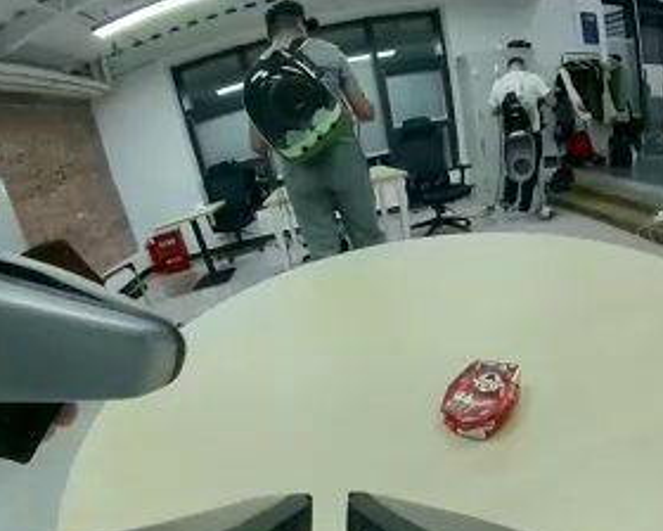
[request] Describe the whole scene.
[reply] A small red packet sits on a pale, rounded tabletop, with dark gripper tips at the bottom edge and a grey object at the left. Behind it is an office-like room with desks, dark chairs, windows and a brick wall section. Two people stand facing away, and clothes hang on a rack at the right.
[request] From the camera's viewpoint, is the spot at 95,245 closer in than the wrapper seen at 484,394? Reply YES or NO.
[reply] NO
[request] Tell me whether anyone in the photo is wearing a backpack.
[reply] Yes, a person standing in the background has a backpack on.
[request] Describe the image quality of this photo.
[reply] Somewhat soft and low-resolution, with wide-angle distortion.
